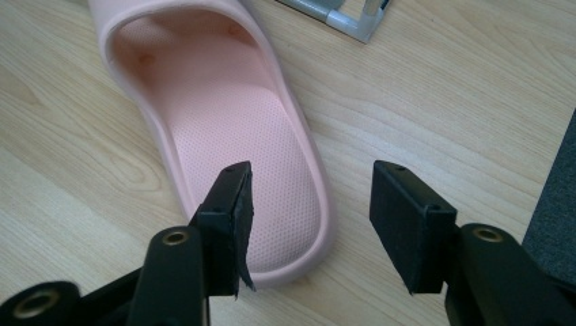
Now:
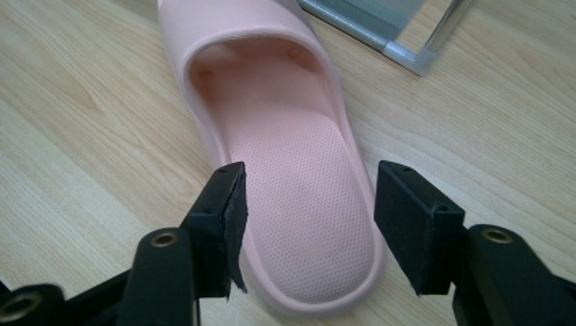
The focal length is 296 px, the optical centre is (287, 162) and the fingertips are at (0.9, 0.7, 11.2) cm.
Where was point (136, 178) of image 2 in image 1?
[86, 170]
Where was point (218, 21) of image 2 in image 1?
out of view
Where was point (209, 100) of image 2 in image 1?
[148, 83]
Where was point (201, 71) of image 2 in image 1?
[141, 55]
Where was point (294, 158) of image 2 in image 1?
[237, 134]
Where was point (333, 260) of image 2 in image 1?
[282, 225]
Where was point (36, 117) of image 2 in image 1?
out of view
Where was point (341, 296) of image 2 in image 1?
[293, 261]
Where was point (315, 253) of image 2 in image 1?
[265, 222]
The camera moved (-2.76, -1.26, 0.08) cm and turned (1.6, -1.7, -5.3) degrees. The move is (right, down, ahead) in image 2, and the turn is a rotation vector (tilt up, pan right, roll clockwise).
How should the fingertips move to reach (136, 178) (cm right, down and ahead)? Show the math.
Match in image 1: (86, 170)
Lens distortion: small
With the camera's turn undone = (86, 170) rotated by (-1.6, 1.7, 5.3) degrees = (98, 160)
Parallax in x = 98 - 136 = -38 px
Pixels from centre = 98 - 287 = -189 px
Depth = (focal length * move right - pixels from centre * move ahead) / parallax = (296 * (-2.76) - (-189) * 0.08) / (-38) = (-816.96 - (-15.12)) / (-38) = -801.84 / (-38) = 21.1 cm
Right of the camera = (x - centre x) * depth / focal length = (136 - 287) * 21.1 / 296 = -10.8 cm
Down from the camera = (y - centre y) * depth / focal length = (178 - 162) * 21.1 / 296 = 1.1 cm
From the fingertips = (right, down, depth) - fingertips = (-10.8, 1.1, 21.1) - (0.9, 0.7, 11.2) = (-11.7, 0.4, 9.9) cm
Between the fingers? no
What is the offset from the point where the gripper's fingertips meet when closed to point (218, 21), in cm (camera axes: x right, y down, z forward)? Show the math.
Match in image 1: out of view, so can't triangulate
Estimated depth ~ 14.5 cm
Right of the camera = (x - centre x) * depth / focal length = (218 - 287) * 14.5 / 296 = -3.4 cm
Down from the camera = (y - centre y) * depth / focal length = (21 - 162) * 14.5 / 296 = -6.9 cm
From the fingertips = (right, down, depth) - fingertips = (-3.4, -6.9, 14.5) - (0.9, 0.7, 11.2) = (-4.3, -7.6, 3.3) cm
Between the fingers? no
